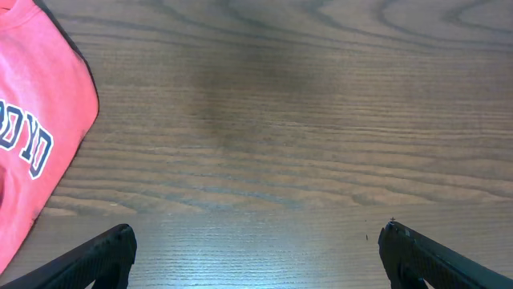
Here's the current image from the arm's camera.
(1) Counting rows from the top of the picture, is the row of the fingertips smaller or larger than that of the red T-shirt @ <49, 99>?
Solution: Larger
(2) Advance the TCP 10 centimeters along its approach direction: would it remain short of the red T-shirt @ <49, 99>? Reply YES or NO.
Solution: YES
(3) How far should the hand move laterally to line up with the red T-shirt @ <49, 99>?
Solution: Left: 8.5 inches
